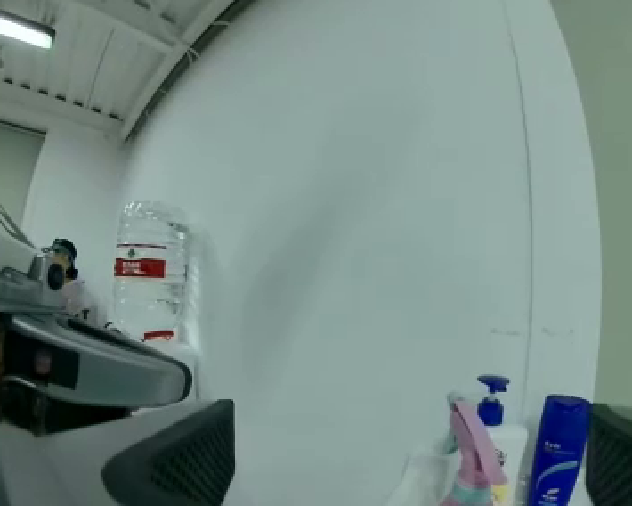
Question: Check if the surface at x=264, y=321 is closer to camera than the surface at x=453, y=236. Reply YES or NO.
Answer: NO

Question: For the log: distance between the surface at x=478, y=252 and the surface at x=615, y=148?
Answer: 380 mm

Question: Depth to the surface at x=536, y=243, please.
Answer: 282 mm

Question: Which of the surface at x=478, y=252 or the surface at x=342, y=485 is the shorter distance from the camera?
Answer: the surface at x=478, y=252

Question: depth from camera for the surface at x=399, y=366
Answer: 391 mm

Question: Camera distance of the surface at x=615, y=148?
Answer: 294 mm

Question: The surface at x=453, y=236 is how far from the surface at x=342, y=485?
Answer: 516 mm

